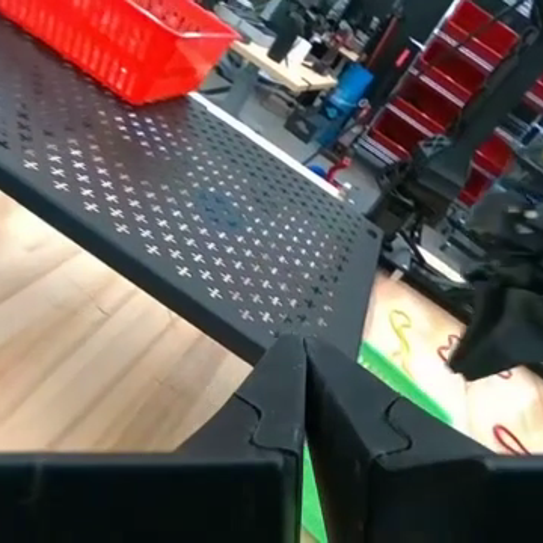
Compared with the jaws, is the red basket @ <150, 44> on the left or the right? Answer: left
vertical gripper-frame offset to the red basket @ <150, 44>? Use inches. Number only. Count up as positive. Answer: 3.4
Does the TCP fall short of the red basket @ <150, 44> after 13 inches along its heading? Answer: no
